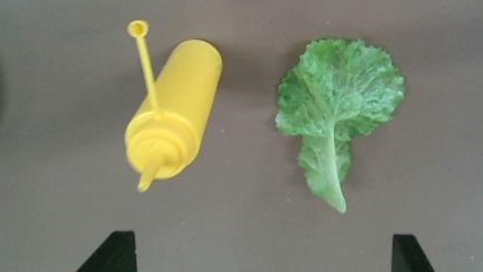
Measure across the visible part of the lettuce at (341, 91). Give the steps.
Real size: about 13.9 cm
Edges: (302, 168), (366, 43)
Size in pixels = sqrt((366 - 302)^2 + (168 - 43)^2) = 140 px
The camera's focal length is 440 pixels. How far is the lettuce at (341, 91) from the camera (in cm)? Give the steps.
Depth = focal length * real size / size in pixels = 440 * 13.9 / 140 = 43.7 cm
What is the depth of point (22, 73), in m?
0.403
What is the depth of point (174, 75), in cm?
31.9
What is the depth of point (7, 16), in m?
0.380
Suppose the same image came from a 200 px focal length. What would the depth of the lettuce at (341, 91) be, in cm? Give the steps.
Depth = focal length * real size / size in pixels = 200 * 13.9 / 140 = 19.9 cm
